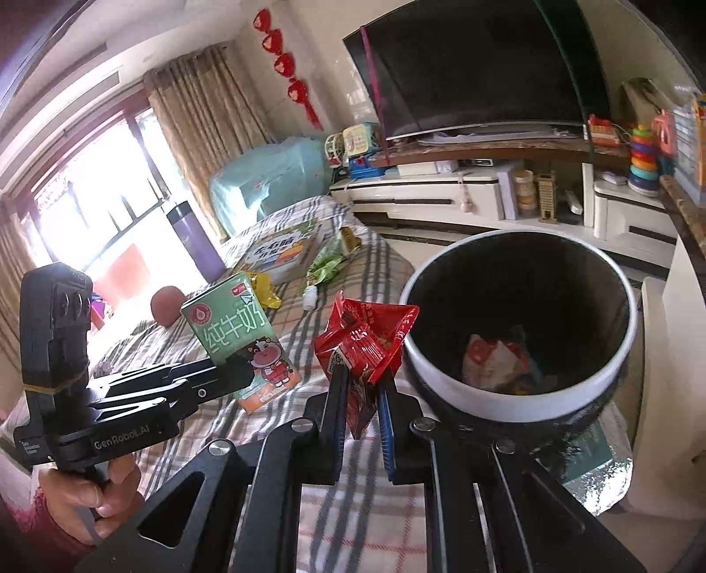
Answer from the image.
> the camera and the spot at x=406, y=90 more than 0.7 meters apart? (yes/no)
Yes.
> the camera and the spot at x=225, y=178 more than 3 meters apart? (yes/no)
No.
> the camera and the carton @ x=240, y=334 more than 0.1 meters apart? (yes/no)
Yes.
> the camera and the crumpled red snack wrapper @ x=366, y=339 more than 0.049 meters apart? (yes/no)
Yes.
> the camera and the round bin @ x=521, y=403 more than 0.08 meters apart? (yes/no)
Yes.
> the camera and the spot at x=475, y=257 more than 0.6 meters apart? (yes/no)
No.
